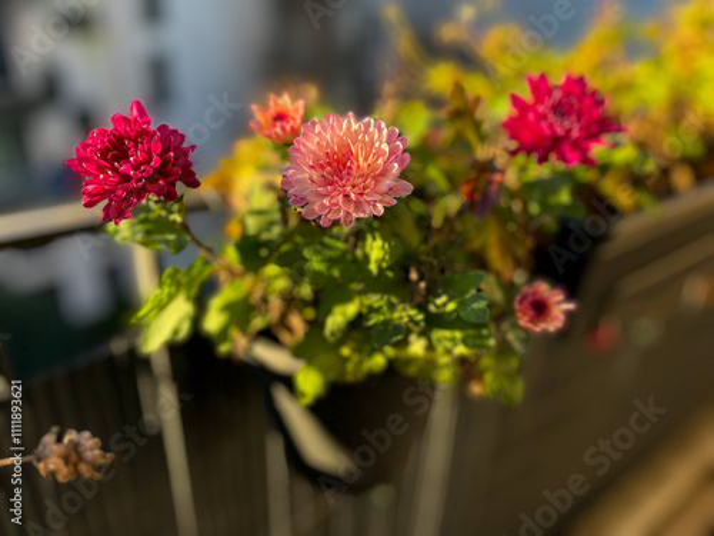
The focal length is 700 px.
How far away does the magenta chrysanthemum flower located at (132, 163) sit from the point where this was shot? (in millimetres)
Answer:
270
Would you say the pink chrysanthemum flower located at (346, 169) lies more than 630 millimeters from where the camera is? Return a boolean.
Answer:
false
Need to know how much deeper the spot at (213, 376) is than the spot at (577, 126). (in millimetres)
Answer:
142
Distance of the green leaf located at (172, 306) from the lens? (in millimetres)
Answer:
351
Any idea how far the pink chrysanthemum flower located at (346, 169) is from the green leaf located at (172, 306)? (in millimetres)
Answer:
137
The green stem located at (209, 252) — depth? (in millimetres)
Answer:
353
